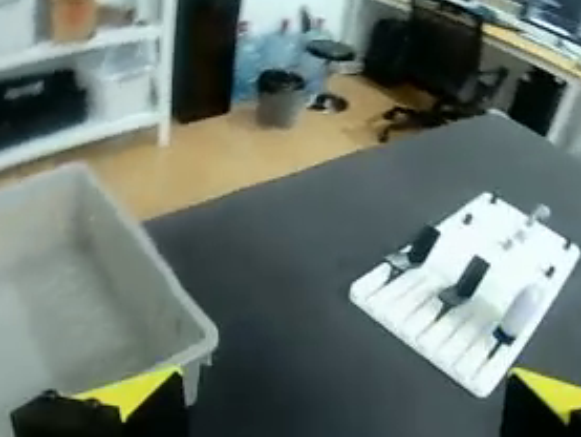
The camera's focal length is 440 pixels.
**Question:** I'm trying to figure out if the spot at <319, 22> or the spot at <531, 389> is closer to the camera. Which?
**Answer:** spot at <531, 389>

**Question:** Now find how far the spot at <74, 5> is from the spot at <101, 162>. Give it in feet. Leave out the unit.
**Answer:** 2.5

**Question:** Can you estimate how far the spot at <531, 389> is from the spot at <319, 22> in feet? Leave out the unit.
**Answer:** 9.6

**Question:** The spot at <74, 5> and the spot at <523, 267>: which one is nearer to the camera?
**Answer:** spot at <523, 267>

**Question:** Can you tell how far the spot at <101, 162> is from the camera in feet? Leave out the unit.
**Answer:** 6.3

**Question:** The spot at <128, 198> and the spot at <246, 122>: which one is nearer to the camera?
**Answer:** spot at <128, 198>

